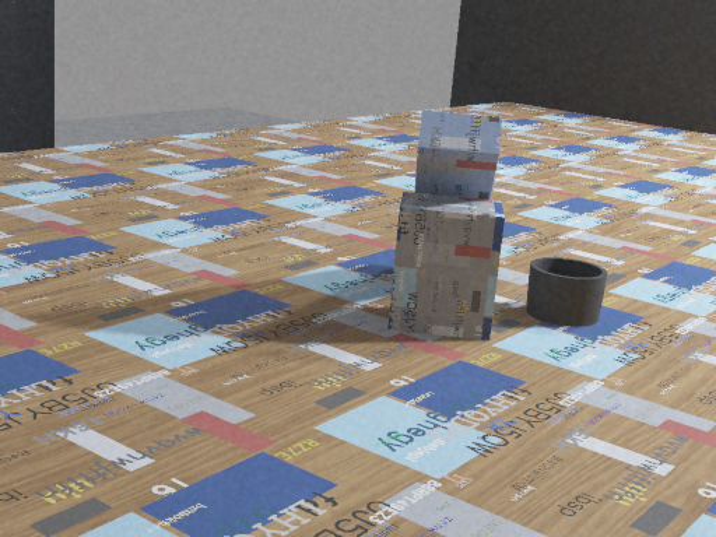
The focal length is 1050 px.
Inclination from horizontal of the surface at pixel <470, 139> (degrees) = 47
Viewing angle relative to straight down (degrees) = 74
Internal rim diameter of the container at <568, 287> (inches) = 1.7
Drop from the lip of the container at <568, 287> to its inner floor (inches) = 1.1
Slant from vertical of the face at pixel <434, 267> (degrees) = 0
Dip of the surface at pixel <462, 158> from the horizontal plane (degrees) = 44
